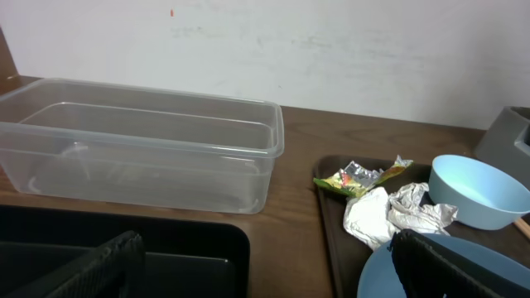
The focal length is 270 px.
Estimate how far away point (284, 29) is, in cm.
53.0
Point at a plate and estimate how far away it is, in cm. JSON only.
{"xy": [379, 285], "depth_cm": 23.6}
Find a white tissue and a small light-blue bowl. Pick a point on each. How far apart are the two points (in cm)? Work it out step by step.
White tissue: at (379, 213), depth ≈ 31.4 cm
Small light-blue bowl: at (469, 185), depth ≈ 40.1 cm
Gap in the image plane ≈ 17.5 cm
Depth gap = 40.1 − 31.4 = 8.7 cm
Total distance = √(gap in the image plane² + depth gap²) = √(17.5² + 8.7²) = 19.5 cm
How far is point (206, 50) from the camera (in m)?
0.555
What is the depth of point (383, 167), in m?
0.439
